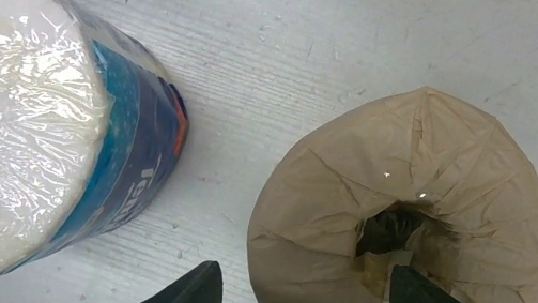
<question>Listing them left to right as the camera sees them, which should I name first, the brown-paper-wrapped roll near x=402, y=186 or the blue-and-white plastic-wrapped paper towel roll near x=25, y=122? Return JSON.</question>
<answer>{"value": "the blue-and-white plastic-wrapped paper towel roll"}</answer>
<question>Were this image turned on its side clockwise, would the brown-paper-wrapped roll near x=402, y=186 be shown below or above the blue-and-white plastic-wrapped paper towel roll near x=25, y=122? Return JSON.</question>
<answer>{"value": "below"}</answer>
